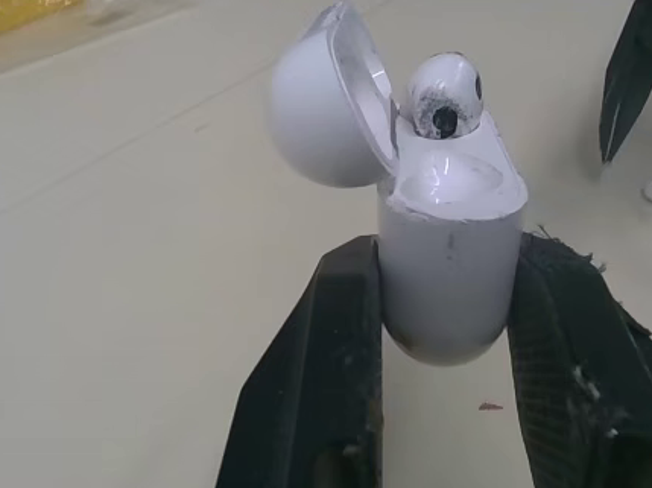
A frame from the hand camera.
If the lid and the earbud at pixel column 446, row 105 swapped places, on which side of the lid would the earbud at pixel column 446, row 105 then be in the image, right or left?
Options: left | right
left
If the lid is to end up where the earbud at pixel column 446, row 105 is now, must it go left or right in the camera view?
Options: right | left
right
